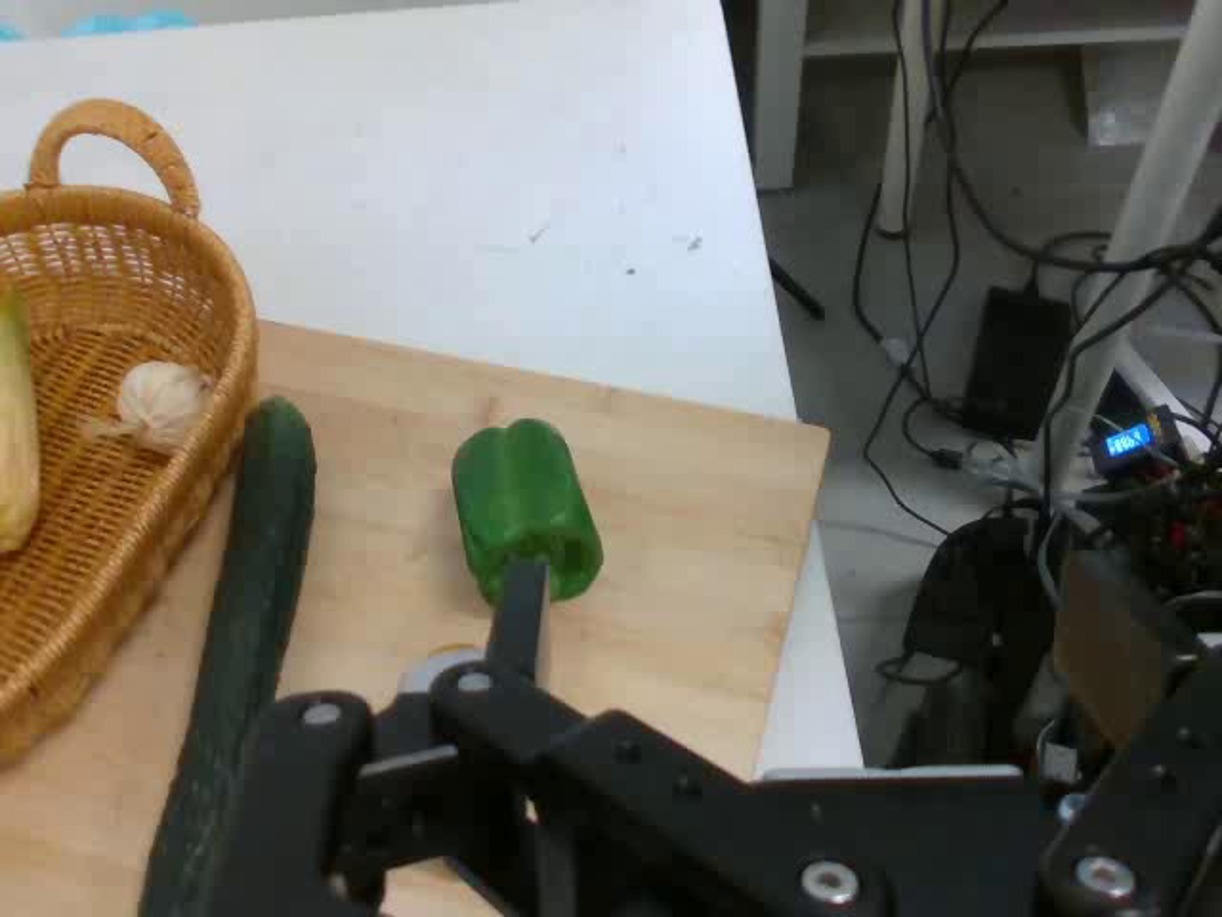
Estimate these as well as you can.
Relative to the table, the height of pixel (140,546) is three inches.
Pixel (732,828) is sixteen inches above the table.
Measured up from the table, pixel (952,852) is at sixteen inches.
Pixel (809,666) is zero inches above the table.
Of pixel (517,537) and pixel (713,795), pixel (517,537) is lower.
